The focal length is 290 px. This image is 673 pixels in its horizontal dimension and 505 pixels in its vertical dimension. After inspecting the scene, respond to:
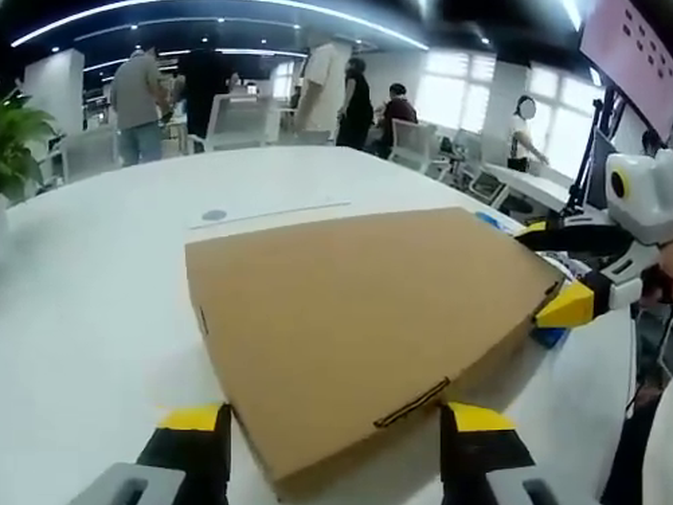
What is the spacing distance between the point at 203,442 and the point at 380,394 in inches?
2.69

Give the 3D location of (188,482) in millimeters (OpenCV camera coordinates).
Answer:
(-39, 58, 48)

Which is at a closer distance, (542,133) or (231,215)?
(231,215)

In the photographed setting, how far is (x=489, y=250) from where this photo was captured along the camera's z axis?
22.3 cm

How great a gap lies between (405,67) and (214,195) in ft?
19.832

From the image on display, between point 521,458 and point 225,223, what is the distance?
42.9cm

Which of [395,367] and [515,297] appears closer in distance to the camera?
[395,367]

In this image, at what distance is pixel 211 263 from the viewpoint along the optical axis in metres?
0.154

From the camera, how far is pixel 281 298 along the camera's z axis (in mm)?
137

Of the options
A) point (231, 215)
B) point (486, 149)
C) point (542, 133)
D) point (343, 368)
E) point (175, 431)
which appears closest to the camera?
point (175, 431)

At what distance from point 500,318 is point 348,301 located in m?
0.094

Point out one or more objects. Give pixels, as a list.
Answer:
- white table (59, 320)

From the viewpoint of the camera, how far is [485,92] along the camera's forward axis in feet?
12.766

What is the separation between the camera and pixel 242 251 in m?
0.166

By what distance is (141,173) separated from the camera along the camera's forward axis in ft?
2.106

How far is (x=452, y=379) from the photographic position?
0.108 meters

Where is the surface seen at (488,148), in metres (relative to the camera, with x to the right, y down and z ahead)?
(1.449, -1.038, 2.329)

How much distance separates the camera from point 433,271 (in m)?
0.179
